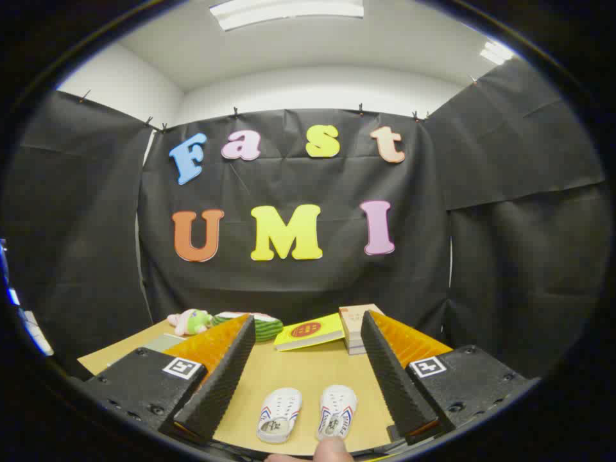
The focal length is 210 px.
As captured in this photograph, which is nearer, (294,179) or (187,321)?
(187,321)

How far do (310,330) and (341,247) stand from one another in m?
0.470

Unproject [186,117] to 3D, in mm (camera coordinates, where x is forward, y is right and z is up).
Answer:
(1270, -1044, 1130)

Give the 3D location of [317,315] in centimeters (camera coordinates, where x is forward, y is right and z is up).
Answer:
(95.1, 4.6, -48.1)

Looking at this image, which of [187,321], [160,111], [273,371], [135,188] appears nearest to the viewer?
[273,371]

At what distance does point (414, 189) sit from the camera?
98.2cm

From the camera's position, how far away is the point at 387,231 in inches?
38.63

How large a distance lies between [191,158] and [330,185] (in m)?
0.866

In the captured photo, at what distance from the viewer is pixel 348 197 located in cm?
100.9

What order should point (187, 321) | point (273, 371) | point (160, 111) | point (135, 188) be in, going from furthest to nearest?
point (160, 111), point (135, 188), point (187, 321), point (273, 371)

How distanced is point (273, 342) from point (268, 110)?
144.4cm

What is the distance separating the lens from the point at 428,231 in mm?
953

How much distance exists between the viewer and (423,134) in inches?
38.58

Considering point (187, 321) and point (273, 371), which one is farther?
point (187, 321)

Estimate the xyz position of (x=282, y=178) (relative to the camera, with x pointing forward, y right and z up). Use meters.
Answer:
(1.029, -0.130, 0.313)

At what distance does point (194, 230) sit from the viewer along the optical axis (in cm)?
99.8

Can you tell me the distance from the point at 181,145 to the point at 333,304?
1434mm

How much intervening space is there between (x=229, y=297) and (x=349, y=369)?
700 millimetres

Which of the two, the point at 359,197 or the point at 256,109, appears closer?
the point at 359,197

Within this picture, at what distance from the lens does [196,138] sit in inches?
41.54

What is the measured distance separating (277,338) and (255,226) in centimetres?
61.5

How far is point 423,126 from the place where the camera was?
3.204ft

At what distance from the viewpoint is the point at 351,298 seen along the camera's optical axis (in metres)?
0.966
